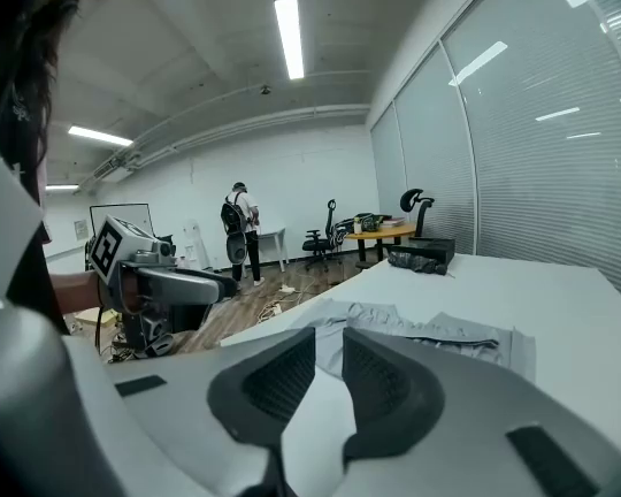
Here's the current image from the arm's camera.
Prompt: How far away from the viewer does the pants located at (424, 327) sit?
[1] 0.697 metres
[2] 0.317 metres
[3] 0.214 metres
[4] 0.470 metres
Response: 2

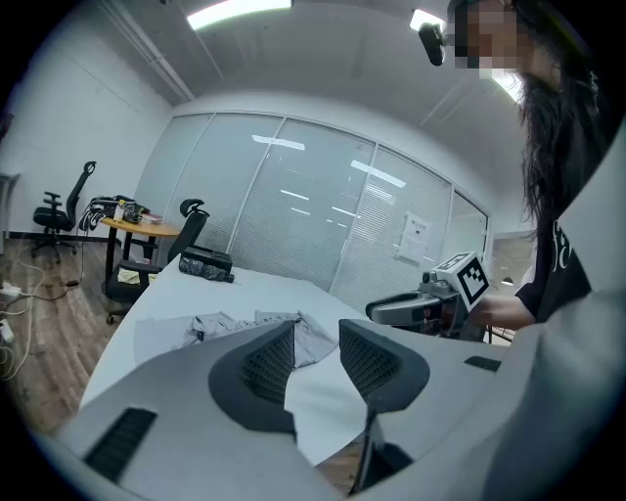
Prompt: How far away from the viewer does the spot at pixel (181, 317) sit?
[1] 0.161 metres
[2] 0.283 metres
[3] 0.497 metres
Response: 2

